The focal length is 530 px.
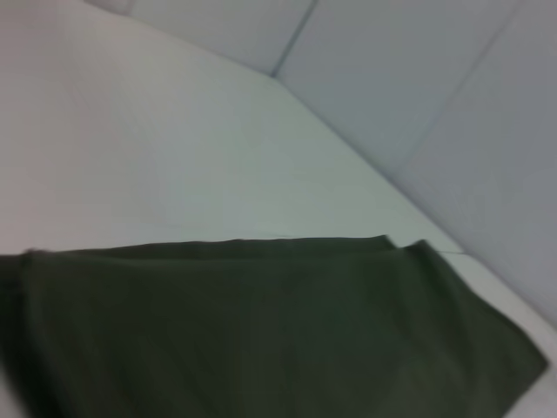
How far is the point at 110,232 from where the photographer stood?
0.368 m

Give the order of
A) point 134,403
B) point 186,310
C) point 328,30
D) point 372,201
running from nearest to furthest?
1. point 134,403
2. point 186,310
3. point 372,201
4. point 328,30

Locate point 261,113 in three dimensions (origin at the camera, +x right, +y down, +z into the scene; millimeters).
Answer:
(-18, -157, 852)

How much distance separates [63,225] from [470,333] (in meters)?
0.408

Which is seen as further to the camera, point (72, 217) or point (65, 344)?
point (72, 217)

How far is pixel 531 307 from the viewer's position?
776mm

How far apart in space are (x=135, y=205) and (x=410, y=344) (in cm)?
26.1

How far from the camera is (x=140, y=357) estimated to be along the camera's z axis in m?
0.288

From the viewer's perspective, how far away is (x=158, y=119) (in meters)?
0.589

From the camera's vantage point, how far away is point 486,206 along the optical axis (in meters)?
0.837

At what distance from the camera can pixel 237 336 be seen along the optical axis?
0.347 meters

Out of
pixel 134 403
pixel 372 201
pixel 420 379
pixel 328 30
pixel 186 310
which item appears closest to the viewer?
pixel 134 403

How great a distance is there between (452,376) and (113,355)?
0.301 metres

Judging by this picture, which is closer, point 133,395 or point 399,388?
point 133,395

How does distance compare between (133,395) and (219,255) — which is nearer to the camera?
(133,395)

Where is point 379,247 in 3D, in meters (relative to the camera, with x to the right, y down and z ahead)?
(0.124, 0.042, 0.621)

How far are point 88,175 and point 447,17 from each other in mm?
716

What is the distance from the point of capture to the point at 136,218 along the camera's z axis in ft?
1.313

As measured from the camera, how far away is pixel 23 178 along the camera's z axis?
36.6 cm

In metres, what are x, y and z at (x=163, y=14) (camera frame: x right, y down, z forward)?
(-0.187, -0.337, 0.912)

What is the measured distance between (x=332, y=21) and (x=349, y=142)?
24.5cm

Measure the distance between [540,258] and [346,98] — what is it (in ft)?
1.475

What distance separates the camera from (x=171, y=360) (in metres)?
0.298
